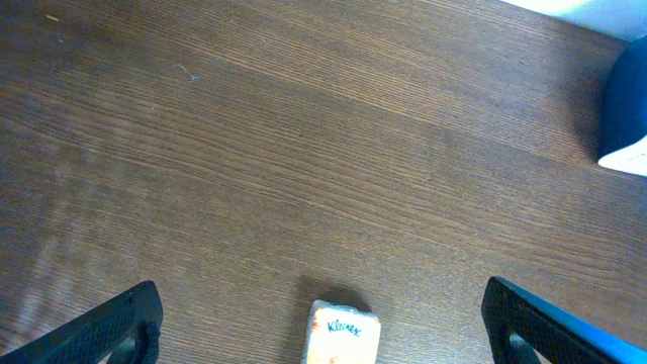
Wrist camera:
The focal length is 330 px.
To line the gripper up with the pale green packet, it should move 14 millimeters right and 134 millimeters down.
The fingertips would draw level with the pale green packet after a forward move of 97 millimeters.
